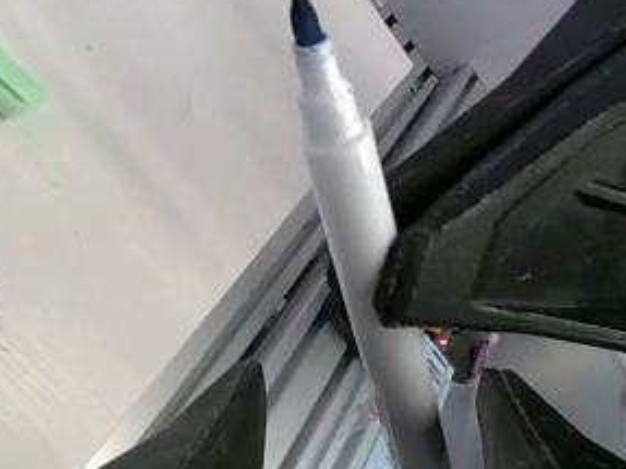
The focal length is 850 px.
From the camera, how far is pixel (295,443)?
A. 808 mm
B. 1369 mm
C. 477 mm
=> C
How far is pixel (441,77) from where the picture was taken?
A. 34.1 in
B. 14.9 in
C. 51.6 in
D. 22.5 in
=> A
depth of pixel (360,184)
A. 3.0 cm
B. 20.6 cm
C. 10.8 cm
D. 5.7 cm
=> C
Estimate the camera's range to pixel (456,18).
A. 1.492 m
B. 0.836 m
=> B
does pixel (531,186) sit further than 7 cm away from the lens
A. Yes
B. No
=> A
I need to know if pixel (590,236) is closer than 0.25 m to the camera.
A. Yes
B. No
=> A
